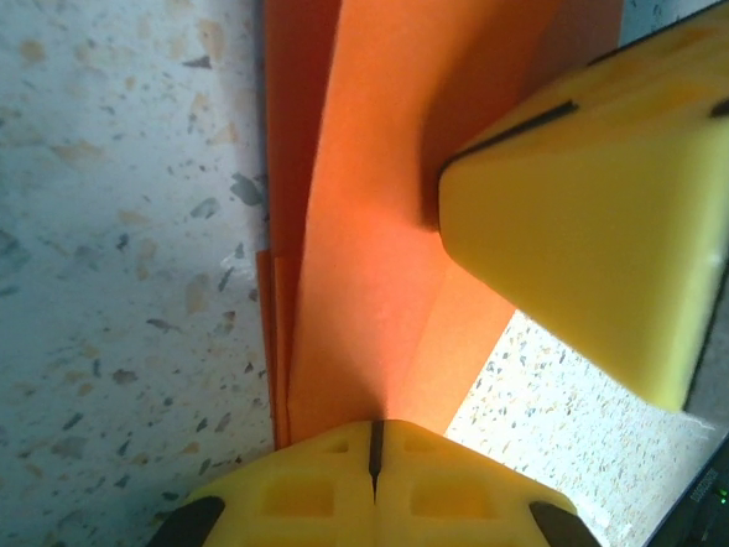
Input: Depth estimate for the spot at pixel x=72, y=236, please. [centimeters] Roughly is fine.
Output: 5 centimeters
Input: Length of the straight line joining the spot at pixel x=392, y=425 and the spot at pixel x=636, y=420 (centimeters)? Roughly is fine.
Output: 18 centimeters
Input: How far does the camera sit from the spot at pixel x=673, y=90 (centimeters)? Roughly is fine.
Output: 6 centimeters
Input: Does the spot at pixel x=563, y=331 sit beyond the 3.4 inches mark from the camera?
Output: no
